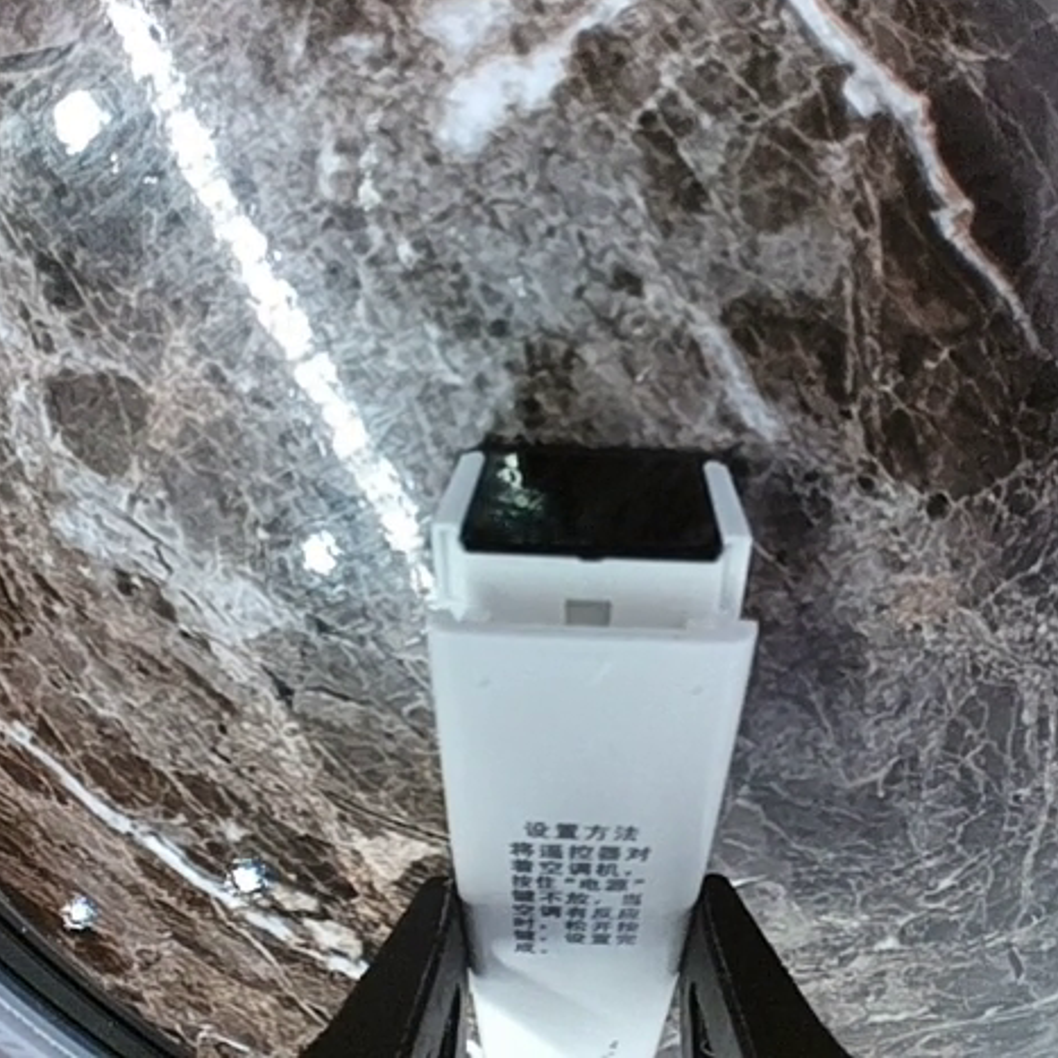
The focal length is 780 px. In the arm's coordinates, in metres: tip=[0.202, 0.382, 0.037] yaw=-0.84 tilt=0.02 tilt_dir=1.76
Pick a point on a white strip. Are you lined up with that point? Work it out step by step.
White strip: pixel (875, 89)
Spot straight below the gripper: (576, 909)
Offset right in the image ≈ 0.032 m
Offset up in the image ≈ 0.099 m
Image right, in the arm's axes = (cos(yaw), sin(yaw)) = (cos(-0.84), sin(-0.84)) = (0.667, -0.745)
Image up, in the arm's axes = (-sin(yaw), cos(yaw)) = (0.745, 0.667)
Move = offset right * image right + offset up * image up = 0.032 * (0.667, -0.745) + 0.099 * (0.745, 0.667) = (0.095, 0.042) m
Goal = tip + move = (0.202, 0.382) + (0.095, 0.042) = (0.297, 0.424) m
Length of the move = sqrt(0.095^2 + 0.042^2) = 0.104 m
Lined up (within 0.02 m)? 0.104 >= 0.02, so no
